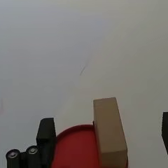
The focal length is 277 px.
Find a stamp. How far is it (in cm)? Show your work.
Position in the image: (109, 134)
Opposite edges: (96, 137), (124, 133)
Apparent size = √((124 - 96)² + (137 - 133)²) = 28 px
Physical size ≈ 2.0 cm
Distance = focal length · physical size / apparent size = 277 · 2.0 / 28 = 19.8 cm
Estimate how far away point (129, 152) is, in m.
0.231
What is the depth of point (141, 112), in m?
0.266
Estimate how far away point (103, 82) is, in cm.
29.4
